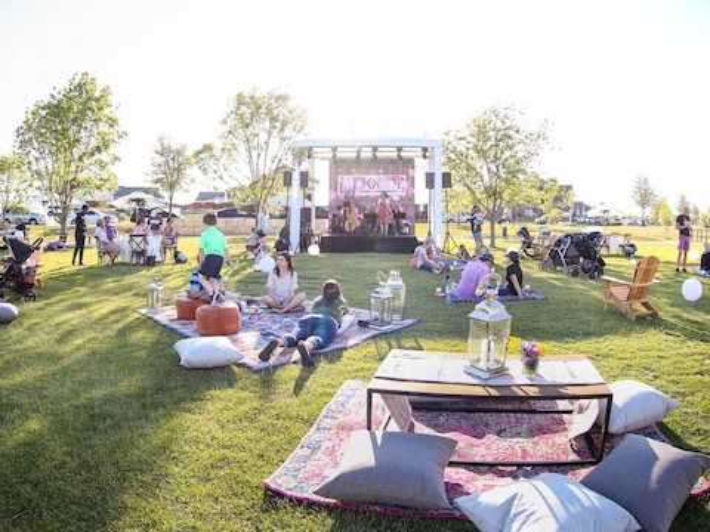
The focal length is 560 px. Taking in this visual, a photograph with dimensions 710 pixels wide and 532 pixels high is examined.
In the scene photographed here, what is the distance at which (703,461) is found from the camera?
3071mm

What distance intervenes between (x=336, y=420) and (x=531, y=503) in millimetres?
1921

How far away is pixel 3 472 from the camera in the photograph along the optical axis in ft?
11.7

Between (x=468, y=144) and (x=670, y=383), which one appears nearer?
(x=670, y=383)

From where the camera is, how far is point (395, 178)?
72.1 feet

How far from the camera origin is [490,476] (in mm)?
3502

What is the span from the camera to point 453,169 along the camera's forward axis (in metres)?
24.0

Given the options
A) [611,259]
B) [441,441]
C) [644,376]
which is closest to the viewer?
[441,441]

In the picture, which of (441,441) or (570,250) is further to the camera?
(570,250)

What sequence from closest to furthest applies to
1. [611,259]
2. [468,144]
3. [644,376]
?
[644,376] < [611,259] < [468,144]

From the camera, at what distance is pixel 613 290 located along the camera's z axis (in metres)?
8.42

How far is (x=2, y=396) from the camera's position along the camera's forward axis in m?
4.88

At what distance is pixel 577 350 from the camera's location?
6.23m

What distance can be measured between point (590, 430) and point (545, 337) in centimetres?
315

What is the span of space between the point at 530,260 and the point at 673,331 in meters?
10.2

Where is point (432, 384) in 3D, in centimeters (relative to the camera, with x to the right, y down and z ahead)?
(50, 77, 358)

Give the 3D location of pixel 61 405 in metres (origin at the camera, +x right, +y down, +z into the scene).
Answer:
(-2.39, 1.14, 4.68)

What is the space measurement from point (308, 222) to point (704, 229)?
94.2 ft

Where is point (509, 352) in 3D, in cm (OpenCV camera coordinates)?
(129, 72, 460)

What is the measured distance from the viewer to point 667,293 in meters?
10.2

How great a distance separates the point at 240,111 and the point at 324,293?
789 inches

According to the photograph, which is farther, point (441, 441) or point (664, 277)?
point (664, 277)

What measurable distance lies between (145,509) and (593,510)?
7.73 feet
